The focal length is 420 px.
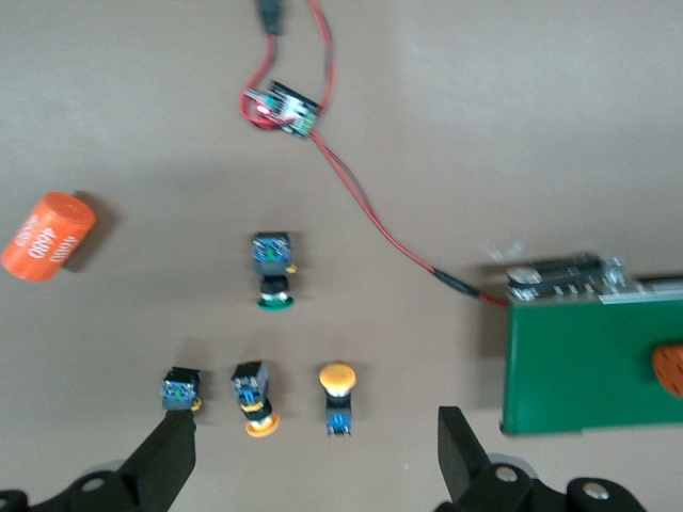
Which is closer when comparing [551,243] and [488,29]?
[488,29]

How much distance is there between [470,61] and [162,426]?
38.4cm

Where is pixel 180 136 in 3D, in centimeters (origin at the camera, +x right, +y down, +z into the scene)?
(-15.8, -12.0, 39.7)

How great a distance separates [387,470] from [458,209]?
0.35 m

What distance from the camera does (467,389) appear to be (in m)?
0.49

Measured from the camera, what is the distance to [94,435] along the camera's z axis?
50.7cm

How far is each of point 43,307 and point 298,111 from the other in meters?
0.35

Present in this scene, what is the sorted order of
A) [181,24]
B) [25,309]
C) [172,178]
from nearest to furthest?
[181,24] → [172,178] → [25,309]

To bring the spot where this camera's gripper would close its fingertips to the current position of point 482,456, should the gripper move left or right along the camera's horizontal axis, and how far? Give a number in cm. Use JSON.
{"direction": "right", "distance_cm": 4.9}

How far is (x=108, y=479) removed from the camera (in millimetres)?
105

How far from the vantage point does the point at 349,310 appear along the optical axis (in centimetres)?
45.9

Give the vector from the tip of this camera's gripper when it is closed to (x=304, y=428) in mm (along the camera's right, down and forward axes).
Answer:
(-39, 145, 345)

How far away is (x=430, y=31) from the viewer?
37.1 centimetres

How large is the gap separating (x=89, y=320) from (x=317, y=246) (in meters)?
0.27

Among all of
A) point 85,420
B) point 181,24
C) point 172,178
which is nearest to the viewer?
point 181,24

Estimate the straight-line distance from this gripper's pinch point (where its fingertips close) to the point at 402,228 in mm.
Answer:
290

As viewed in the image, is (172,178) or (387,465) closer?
(172,178)

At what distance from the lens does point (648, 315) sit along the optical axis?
1.263 ft

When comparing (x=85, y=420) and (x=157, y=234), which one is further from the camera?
(x=85, y=420)

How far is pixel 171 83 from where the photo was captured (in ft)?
1.25

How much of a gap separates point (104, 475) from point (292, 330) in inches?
14.22

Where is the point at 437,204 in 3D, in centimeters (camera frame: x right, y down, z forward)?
(9.4, -5.8, 42.1)

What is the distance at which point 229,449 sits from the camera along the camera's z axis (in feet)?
1.70

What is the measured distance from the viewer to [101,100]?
1.265ft

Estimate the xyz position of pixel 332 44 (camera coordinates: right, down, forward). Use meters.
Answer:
(-0.011, -0.197, 0.373)

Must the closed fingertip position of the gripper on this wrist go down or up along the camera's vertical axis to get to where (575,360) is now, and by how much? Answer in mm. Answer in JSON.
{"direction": "down", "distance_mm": 34}

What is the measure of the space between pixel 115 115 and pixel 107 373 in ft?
0.95
